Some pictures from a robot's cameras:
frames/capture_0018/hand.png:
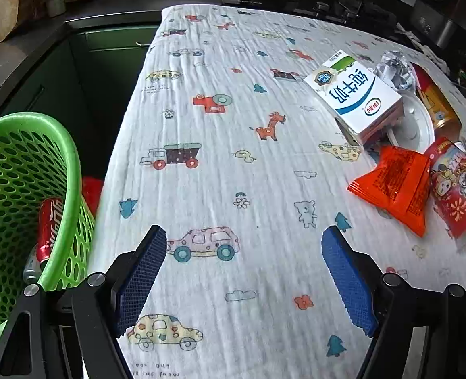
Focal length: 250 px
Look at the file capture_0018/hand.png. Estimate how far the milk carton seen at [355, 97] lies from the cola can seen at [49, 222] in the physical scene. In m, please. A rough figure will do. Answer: My estimate is 0.42 m.
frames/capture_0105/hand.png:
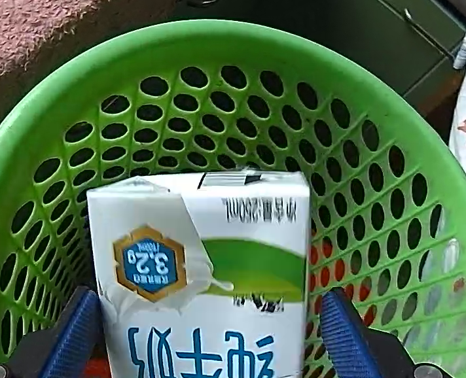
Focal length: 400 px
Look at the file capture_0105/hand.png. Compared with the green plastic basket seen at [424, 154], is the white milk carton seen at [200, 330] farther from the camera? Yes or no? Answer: No.
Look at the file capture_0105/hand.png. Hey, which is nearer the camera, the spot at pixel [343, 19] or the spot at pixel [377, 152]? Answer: It's the spot at pixel [377, 152].
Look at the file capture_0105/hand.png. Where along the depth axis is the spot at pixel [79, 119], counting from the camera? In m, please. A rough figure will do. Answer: Around 0.16 m.
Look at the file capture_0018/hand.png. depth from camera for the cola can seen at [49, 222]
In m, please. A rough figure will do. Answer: 0.28 m, roughly.
